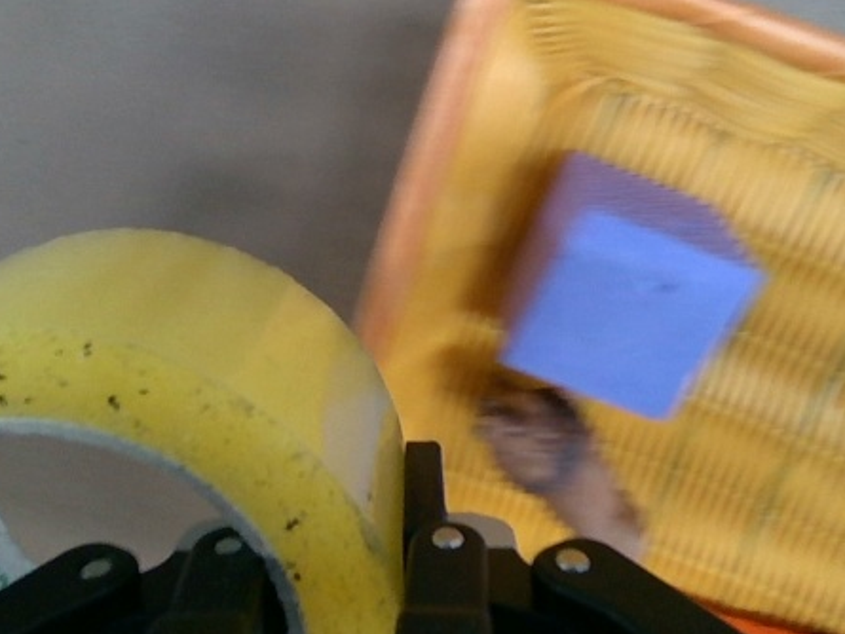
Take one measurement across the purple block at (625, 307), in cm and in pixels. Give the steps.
Actual size ≈ 8.0 cm
Opposite edges: (590, 396), (673, 190)
Size in the image = √((673 − 590)² + (396 − 190)²) = 222 px
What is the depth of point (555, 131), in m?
0.28
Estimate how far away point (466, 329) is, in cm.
29.6
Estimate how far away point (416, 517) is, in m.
0.13
